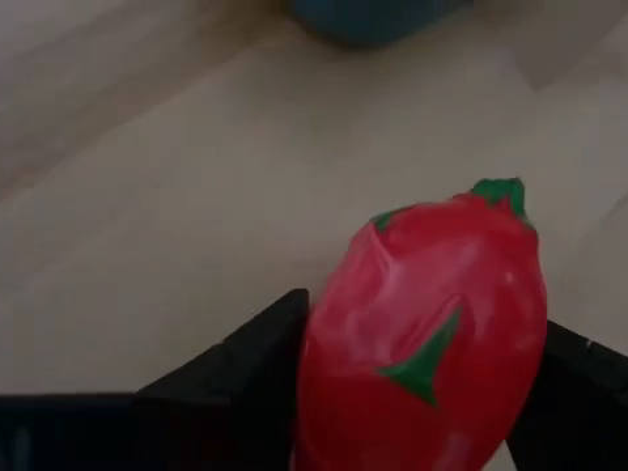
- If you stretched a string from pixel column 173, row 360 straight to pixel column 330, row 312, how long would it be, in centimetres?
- 5.0 cm
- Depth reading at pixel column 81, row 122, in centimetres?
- 10.8 cm
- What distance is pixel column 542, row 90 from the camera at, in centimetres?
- 13.3 cm
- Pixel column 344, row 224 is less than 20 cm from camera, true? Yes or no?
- yes
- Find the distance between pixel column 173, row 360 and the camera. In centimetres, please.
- 10.4 cm
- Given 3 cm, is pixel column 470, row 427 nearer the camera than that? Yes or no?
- no
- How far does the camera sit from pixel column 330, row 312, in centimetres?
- 7.5 cm
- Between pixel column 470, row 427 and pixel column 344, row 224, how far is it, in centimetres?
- 6.3 cm
